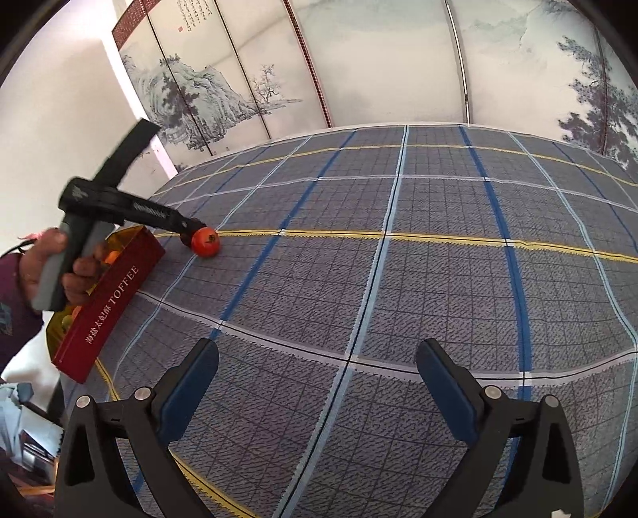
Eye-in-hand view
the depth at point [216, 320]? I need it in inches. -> 7.2in
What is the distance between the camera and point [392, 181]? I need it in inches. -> 10.0in
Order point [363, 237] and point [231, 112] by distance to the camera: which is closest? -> point [363, 237]
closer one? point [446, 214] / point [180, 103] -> point [446, 214]
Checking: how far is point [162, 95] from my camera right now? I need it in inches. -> 41.5in
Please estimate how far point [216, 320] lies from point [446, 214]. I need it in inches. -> 8.5in
